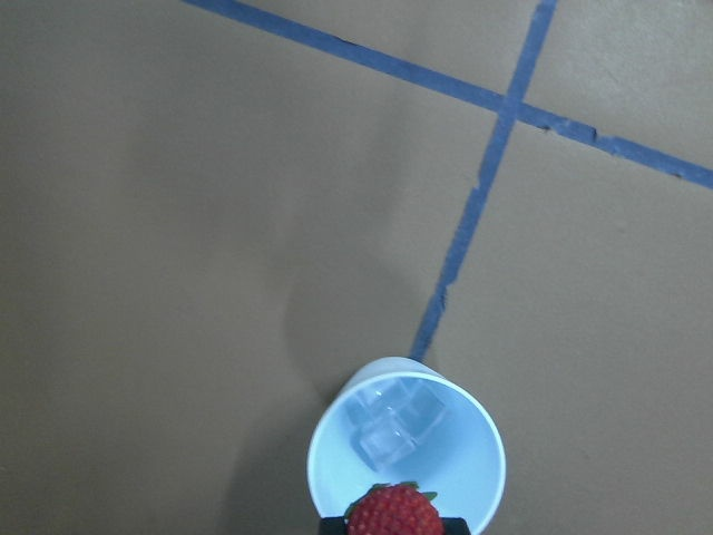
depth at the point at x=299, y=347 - 288 mm
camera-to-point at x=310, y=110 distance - 284 mm
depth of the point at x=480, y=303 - 286 mm
